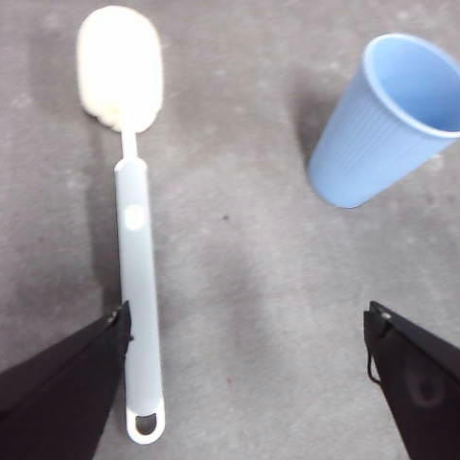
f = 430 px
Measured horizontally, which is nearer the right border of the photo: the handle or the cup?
the cup
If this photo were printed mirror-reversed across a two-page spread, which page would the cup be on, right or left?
left
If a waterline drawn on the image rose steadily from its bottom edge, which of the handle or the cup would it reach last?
the cup
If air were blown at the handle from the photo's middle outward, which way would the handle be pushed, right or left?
left
